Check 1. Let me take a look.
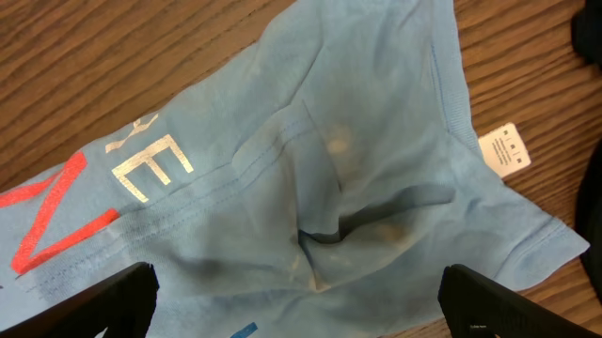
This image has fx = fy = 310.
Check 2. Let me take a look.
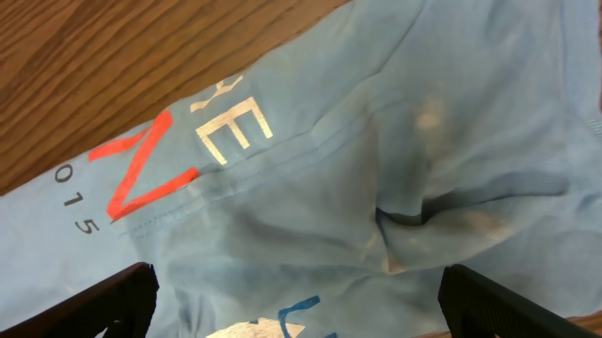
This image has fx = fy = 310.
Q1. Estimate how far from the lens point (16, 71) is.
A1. Relative to the camera, point (16, 71) sits at a depth of 205 millimetres.

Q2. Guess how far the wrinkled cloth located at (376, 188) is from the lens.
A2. The distance from the camera to the wrinkled cloth located at (376, 188) is 147 millimetres.

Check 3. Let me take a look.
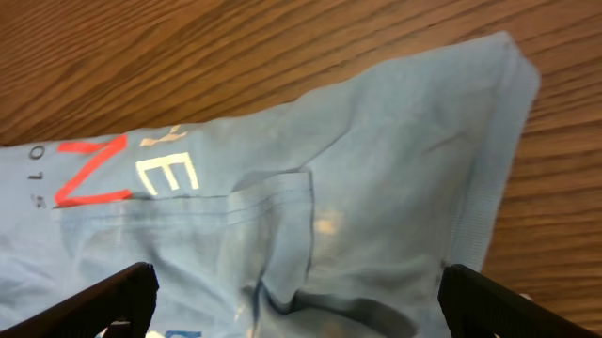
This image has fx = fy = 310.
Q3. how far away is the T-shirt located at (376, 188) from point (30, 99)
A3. From point (30, 99) to the T-shirt located at (376, 188) it is 282 millimetres.

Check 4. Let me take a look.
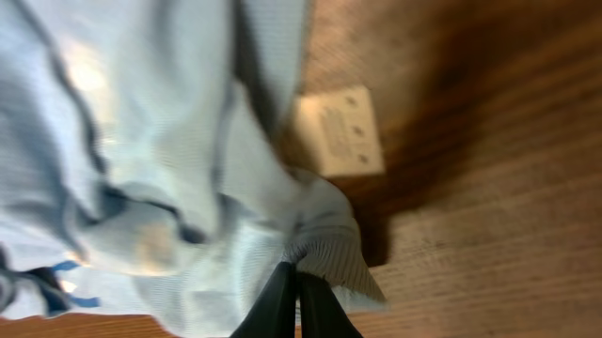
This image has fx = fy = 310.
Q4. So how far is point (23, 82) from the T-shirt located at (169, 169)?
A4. The straight-line distance between point (23, 82) and the T-shirt located at (169, 169) is 56 millimetres.

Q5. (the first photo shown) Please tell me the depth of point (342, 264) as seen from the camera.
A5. The range from the camera to point (342, 264) is 156 millimetres.

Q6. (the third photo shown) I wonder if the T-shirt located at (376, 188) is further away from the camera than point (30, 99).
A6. nope

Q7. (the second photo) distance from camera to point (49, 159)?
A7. The distance between the lens and point (49, 159) is 210 millimetres.

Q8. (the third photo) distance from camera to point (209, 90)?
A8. In camera coordinates, point (209, 90) has a depth of 190 millimetres.

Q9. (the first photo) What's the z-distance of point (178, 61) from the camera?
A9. The distance from the camera to point (178, 61) is 171 millimetres.

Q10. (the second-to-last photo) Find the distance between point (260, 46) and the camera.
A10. From where the picture was taken, point (260, 46) is about 178 millimetres away.

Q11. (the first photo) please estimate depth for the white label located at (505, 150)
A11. The camera depth at the white label located at (505, 150) is 170 millimetres.

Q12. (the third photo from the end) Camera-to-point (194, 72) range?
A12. The z-distance from the camera to point (194, 72) is 178 millimetres.

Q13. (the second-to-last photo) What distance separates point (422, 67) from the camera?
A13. From the lens, point (422, 67) is about 141 millimetres away.

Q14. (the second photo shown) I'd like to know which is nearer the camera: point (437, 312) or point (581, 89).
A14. Between point (437, 312) and point (581, 89), the one closer to the camera is point (581, 89).

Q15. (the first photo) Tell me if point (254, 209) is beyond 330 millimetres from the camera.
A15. nope

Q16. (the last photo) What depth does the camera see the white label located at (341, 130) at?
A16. The distance between the camera and the white label located at (341, 130) comes out to 90 millimetres.

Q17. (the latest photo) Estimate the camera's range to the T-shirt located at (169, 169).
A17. The T-shirt located at (169, 169) appears at a camera distance of 99 millimetres.

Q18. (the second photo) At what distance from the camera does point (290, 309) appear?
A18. From where the picture was taken, point (290, 309) is about 177 millimetres away.

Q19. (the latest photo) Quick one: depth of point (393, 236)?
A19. From where the picture was taken, point (393, 236) is about 100 millimetres away.

